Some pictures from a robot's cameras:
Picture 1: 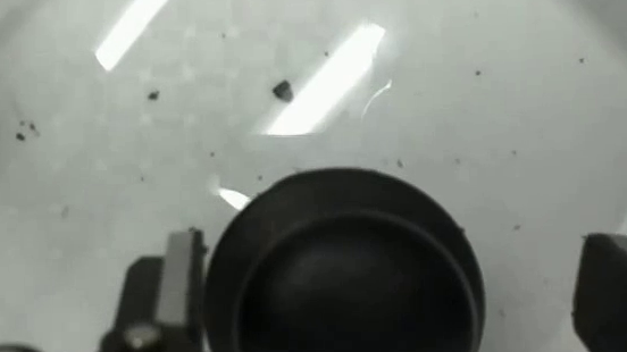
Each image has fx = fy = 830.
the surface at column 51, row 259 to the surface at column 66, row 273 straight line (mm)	6
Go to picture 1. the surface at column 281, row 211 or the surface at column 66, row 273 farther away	surface at column 66, row 273
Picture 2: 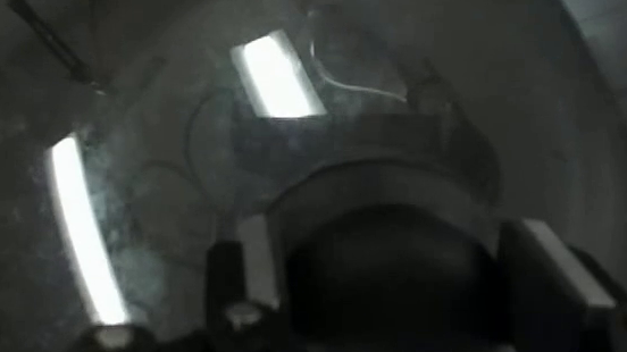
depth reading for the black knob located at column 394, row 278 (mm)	161
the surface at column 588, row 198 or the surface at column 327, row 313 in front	surface at column 327, row 313
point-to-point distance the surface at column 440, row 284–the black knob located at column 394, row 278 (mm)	9
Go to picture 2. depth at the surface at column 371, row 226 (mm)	164
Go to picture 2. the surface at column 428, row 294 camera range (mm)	162
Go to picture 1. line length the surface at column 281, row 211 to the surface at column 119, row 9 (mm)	86
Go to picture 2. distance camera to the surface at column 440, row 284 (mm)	162
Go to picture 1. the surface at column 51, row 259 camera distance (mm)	223
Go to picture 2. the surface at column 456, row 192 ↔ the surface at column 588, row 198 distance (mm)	74
